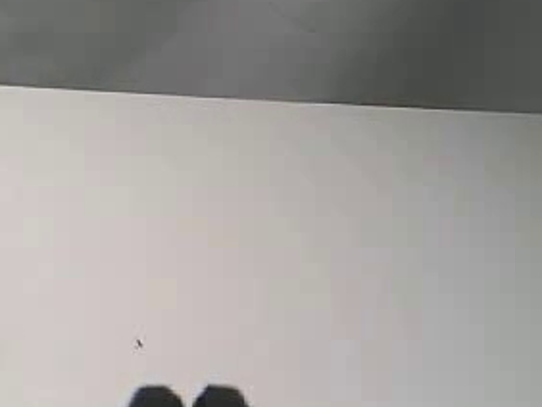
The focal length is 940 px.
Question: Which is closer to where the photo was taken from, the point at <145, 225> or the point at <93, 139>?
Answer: point at <145, 225>

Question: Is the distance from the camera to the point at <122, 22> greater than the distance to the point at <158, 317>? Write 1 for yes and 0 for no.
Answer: 1

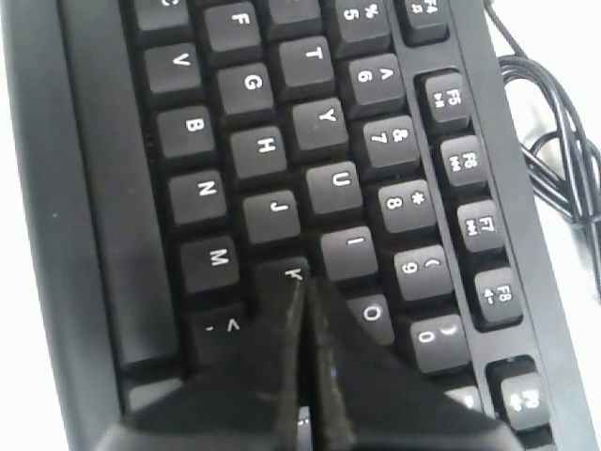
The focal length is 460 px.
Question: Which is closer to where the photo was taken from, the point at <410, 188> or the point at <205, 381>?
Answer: point at <205, 381>

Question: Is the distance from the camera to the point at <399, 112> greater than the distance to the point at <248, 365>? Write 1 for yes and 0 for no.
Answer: 1

